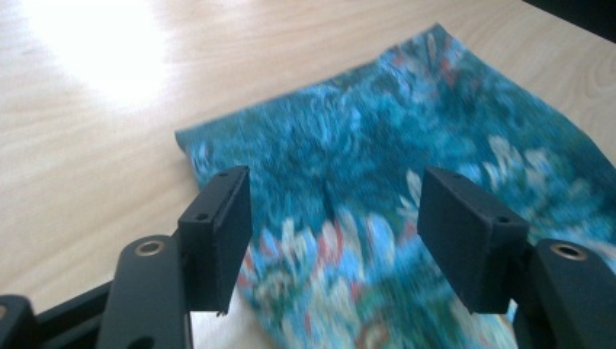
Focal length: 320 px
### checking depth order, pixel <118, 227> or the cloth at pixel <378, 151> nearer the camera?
pixel <118, 227>

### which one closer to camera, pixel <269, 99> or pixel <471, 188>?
pixel <471, 188>

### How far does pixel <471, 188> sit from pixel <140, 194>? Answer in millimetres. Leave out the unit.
155

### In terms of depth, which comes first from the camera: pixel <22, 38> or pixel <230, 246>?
pixel <230, 246>

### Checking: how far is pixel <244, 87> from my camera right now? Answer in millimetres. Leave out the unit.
224

